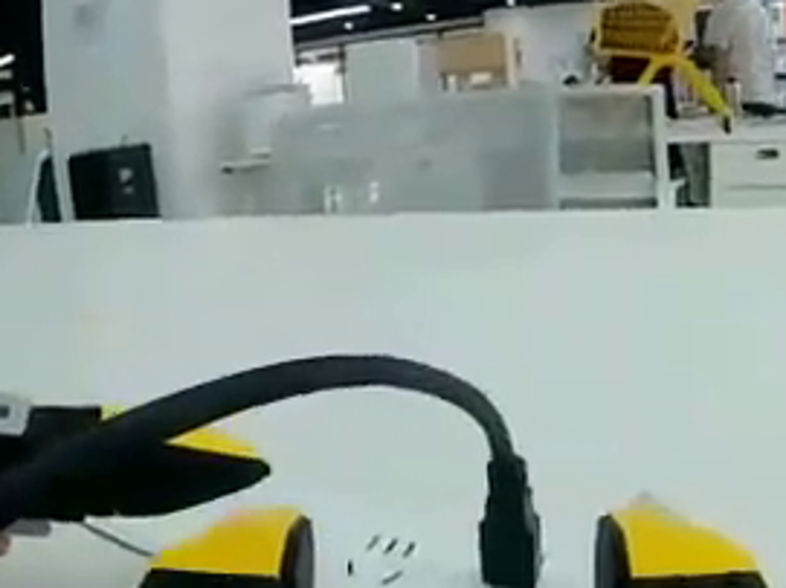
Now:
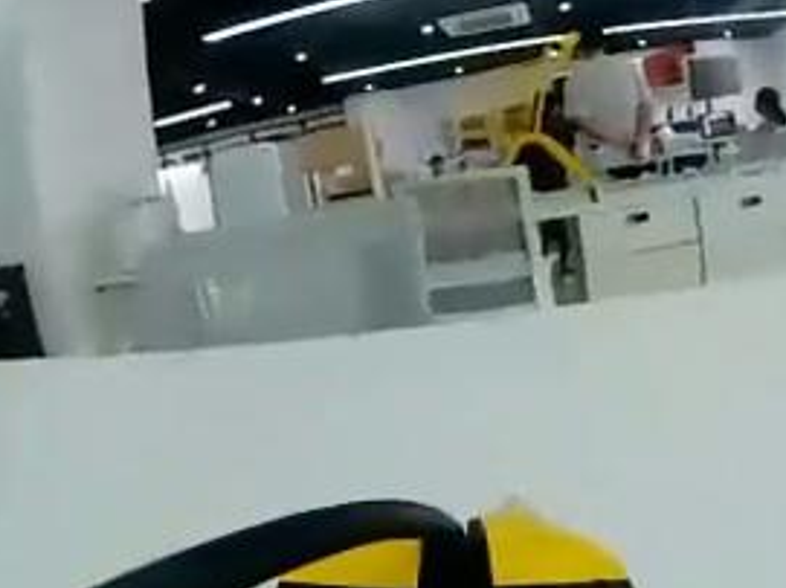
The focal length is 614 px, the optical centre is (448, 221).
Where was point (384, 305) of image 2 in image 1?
[508, 190]
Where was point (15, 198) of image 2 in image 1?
[146, 81]
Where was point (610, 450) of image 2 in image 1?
[716, 327]
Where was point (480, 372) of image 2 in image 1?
[596, 253]
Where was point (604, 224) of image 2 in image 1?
[734, 156]
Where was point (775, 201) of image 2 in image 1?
out of view
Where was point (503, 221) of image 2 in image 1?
[634, 139]
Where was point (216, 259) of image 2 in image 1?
[343, 138]
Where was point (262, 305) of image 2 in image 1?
[387, 180]
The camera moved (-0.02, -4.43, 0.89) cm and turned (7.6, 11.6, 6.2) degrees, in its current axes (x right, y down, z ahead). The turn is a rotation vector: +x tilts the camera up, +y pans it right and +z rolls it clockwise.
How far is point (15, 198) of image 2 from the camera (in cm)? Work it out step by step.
Same point in image 1: (146, 81)
Lens distortion: too large to triangulate
Estimated depth: about 222.7 cm
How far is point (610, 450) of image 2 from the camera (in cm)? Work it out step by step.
Same point in image 1: (716, 327)
Lens distortion: too large to triangulate
Estimated depth: about 34.9 cm
